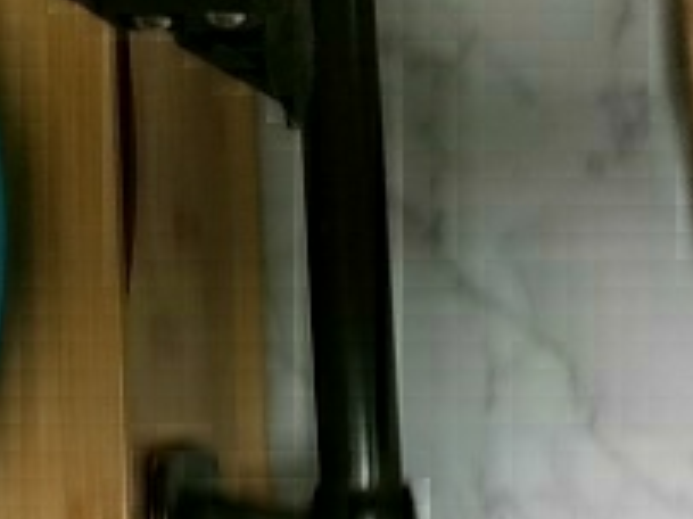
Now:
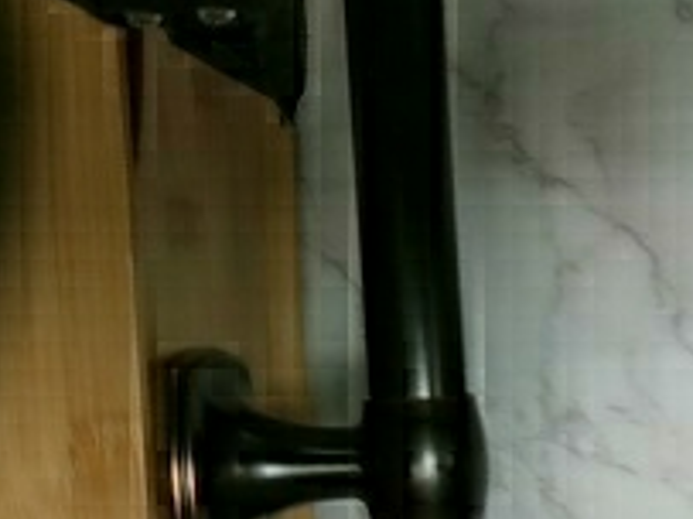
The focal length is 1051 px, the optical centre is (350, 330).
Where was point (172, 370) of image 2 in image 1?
[153, 460]
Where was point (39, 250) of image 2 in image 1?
[46, 359]
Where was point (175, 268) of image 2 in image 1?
[157, 371]
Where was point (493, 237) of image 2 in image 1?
[434, 343]
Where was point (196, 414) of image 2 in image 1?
[172, 496]
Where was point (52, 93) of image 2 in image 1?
[61, 234]
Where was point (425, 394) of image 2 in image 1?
[365, 483]
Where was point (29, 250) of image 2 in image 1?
[38, 359]
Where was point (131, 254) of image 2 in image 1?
[121, 363]
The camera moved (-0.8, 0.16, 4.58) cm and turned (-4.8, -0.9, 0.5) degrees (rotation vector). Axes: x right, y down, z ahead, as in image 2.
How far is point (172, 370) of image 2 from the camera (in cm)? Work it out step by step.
In image 1: (153, 460)
Lens distortion: small
Corrected for the turn = (153, 460) rotated by (4.8, 0.9, -0.5) degrees = (172, 373)
Parallax in y = 373 − 370 = 3 px, too small to triangulate
Depth ≈ 21.5 cm
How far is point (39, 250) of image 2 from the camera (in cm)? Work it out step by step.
In image 1: (46, 359)
Lens distortion: small
Corrected for the turn = (46, 359) rotated by (4.8, 0.9, -0.5) degrees = (63, 274)
Parallax in x = 63 − 39 = 24 px
Pixels from centre = 63 − 350 = -287 px
Depth = (focal length × move right − pixels from centre × move ahead) ÷ parallax = (1051 × (-0.8) − (-287) × 4.58) ÷ 24 = (-840.8 − (-1314.46)) ÷ 24 = 473.66 ÷ 24 = 19.7 cm
